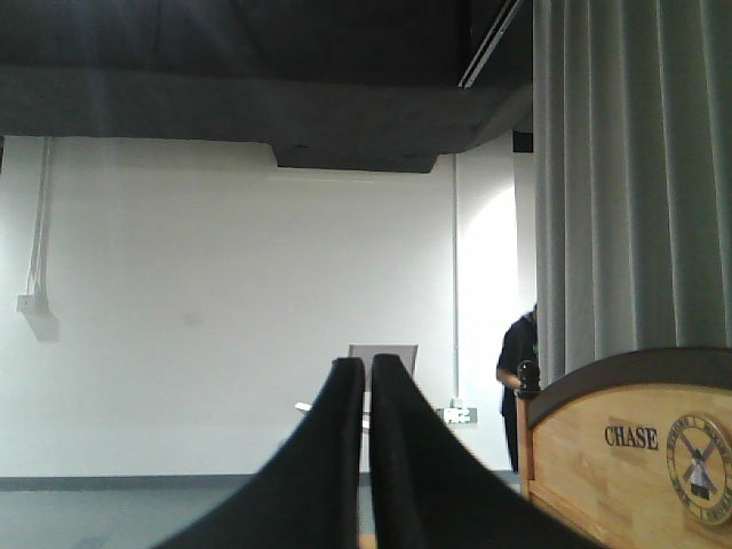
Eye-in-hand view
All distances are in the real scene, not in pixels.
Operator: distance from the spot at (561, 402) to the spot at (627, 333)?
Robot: 22.6cm
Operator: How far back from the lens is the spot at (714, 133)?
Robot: 111.3cm
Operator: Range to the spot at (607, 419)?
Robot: 115.3cm
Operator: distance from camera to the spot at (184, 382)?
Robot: 493.4cm
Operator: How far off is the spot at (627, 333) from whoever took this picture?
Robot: 134.5cm
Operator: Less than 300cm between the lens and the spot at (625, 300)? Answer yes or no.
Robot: Yes
